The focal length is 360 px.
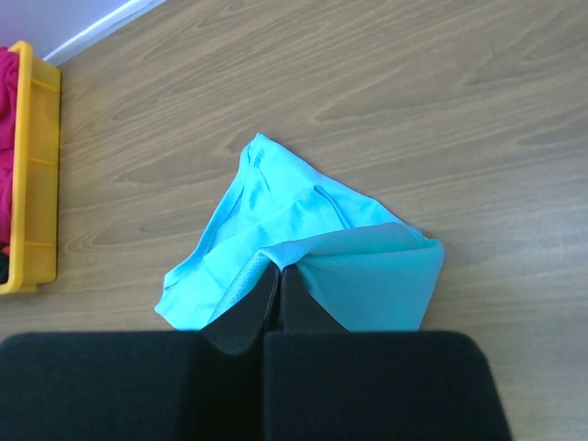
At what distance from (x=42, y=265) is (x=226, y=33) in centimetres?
39.8

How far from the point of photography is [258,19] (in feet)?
1.311

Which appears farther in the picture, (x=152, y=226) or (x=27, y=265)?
(x=27, y=265)

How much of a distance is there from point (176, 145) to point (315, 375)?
0.442 meters

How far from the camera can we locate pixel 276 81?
1.237ft

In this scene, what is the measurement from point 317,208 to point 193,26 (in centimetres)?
30.4

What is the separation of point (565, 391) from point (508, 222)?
4.56 inches

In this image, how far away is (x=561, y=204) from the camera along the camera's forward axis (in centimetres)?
24.7

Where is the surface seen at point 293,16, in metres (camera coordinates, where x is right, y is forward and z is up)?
(-0.003, 0.377, 0.217)

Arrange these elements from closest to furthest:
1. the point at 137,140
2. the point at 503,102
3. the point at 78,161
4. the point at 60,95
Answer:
the point at 503,102 → the point at 137,140 → the point at 78,161 → the point at 60,95

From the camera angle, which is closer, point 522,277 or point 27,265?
point 522,277

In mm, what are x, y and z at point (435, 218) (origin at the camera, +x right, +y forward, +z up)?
(110, 285, 3)

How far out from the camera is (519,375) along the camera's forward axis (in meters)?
0.246

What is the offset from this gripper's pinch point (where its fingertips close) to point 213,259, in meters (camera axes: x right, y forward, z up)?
(-0.080, 0.225, -0.019)

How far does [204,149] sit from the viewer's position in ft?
1.352

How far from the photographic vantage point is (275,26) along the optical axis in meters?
0.388

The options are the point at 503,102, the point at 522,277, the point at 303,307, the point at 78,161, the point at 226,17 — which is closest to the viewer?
the point at 303,307

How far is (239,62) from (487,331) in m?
0.359

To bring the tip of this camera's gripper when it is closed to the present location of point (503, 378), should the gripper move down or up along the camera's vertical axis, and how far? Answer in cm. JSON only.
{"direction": "down", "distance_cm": 9.0}

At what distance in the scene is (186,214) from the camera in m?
0.412

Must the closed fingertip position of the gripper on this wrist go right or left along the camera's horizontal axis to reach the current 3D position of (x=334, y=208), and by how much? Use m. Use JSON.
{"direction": "right", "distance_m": 0.039}

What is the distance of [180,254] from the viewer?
16.05 inches

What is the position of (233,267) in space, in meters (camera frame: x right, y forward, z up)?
(-0.062, 0.360, -0.045)

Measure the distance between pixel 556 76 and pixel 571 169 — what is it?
70 mm

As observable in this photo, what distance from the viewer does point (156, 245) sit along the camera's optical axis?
428 millimetres

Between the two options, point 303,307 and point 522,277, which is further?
point 522,277

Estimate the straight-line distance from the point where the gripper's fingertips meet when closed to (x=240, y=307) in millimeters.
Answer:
54
